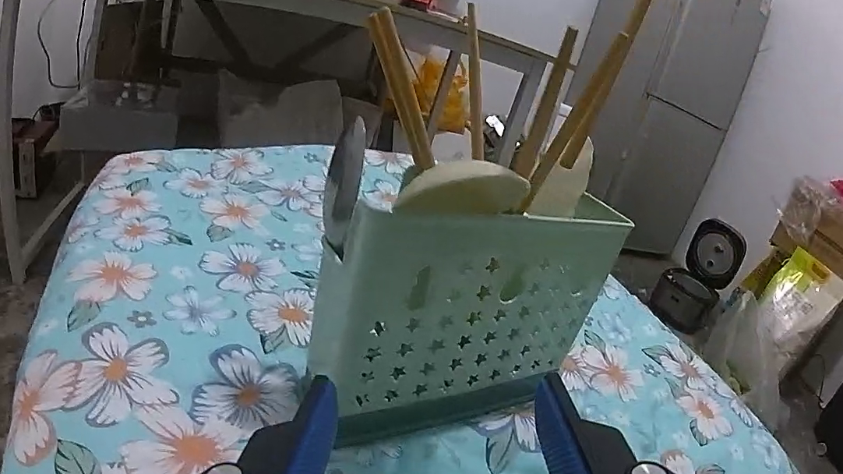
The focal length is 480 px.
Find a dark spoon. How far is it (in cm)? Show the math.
Location: (346, 185)
Edges: (331, 246), (355, 118)
Size in pixels = √((355 - 331)² + (246 - 118)²) = 130 px
Physical size ≈ 6.2 cm
Depth = focal length × physical size / size in pixels = 480 × 6.2 / 130 = 22.9 cm
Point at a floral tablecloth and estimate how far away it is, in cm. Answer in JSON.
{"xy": [153, 364], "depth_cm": 24.0}
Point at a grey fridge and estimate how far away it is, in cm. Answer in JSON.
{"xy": [692, 83], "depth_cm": 180.2}
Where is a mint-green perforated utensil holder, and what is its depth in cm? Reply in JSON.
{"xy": [466, 309], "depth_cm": 24.7}
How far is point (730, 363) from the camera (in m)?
1.23
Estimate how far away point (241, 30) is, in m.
1.52
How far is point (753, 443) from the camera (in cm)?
34.5
